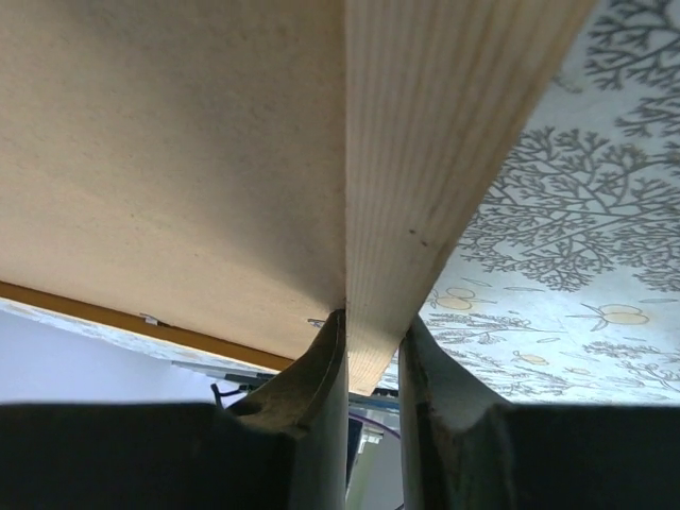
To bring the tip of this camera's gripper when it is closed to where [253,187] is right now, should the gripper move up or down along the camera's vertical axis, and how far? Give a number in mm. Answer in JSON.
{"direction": "up", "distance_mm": 34}

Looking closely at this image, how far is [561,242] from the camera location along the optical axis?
8.9 centimetres

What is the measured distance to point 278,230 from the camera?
0.110 metres

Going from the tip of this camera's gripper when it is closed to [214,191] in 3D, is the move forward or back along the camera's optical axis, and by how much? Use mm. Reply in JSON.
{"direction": "back", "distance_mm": 47}

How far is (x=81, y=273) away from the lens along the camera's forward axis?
212 mm

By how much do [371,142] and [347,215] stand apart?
0.067 ft

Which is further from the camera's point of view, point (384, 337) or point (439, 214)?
point (384, 337)

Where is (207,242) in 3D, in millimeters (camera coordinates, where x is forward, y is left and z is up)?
(131, 36, 3)

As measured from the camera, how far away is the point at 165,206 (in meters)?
0.116

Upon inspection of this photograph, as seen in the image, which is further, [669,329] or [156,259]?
[156,259]

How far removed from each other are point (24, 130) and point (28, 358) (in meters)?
0.810

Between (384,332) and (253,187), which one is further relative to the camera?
(384,332)

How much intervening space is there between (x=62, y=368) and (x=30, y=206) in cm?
76.6

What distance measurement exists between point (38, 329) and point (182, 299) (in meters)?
0.709

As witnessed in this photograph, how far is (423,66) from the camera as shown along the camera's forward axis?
0.050 m

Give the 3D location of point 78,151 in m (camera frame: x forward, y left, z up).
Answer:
(0.102, 0.055, 0.022)

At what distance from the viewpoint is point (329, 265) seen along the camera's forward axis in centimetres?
12.1

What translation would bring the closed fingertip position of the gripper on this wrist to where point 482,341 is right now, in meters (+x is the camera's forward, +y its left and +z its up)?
(0.023, -0.043, -0.013)

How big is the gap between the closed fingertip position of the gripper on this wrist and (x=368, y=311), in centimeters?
2.7

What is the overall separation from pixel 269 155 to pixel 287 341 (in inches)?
6.16

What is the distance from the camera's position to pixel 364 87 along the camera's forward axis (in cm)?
5.5

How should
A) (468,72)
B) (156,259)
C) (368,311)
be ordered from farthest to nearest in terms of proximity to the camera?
1. (156,259)
2. (368,311)
3. (468,72)

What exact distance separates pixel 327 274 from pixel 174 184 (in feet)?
0.150

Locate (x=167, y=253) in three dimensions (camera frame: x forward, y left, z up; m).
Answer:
(0.150, 0.054, 0.000)

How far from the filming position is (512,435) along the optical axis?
3.1cm

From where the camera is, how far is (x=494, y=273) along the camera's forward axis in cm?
11.2

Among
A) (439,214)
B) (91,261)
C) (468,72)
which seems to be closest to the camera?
(468,72)
